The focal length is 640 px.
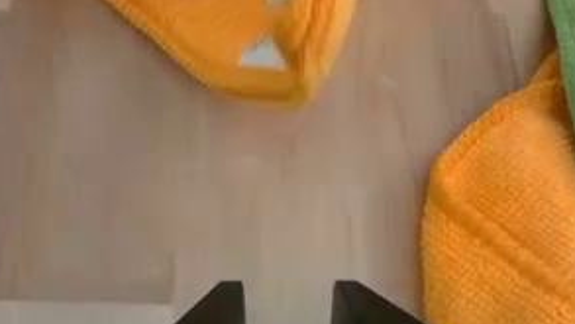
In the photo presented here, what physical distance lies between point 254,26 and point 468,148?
0.063 m

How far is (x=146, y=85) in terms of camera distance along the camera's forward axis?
166 millimetres

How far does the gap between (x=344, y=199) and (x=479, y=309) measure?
0.042m

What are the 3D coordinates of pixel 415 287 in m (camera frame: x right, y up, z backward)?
(0.031, -0.031, -0.156)

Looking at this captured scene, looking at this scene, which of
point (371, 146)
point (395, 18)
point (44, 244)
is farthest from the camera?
point (395, 18)

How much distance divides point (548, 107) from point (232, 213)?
0.087 meters

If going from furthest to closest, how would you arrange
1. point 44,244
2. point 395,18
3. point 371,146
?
1. point 395,18
2. point 371,146
3. point 44,244

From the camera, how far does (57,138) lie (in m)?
0.154

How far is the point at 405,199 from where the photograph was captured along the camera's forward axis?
0.550 ft

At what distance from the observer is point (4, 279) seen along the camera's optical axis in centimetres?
13.7

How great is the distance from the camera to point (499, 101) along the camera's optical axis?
0.186 metres

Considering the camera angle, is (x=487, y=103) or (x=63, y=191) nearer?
(x=63, y=191)

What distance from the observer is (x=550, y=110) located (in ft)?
0.563

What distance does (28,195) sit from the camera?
14.6 centimetres

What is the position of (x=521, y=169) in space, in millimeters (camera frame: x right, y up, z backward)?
(56, -2, -159)

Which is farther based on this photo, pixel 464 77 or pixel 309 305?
pixel 464 77

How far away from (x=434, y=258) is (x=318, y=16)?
0.061 meters

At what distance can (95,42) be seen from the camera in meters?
0.168

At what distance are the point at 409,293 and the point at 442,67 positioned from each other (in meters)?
0.069

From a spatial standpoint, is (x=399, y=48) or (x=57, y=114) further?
(x=399, y=48)

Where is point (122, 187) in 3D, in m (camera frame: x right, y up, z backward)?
(-0.040, -0.006, -0.152)

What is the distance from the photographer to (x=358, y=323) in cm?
9.0
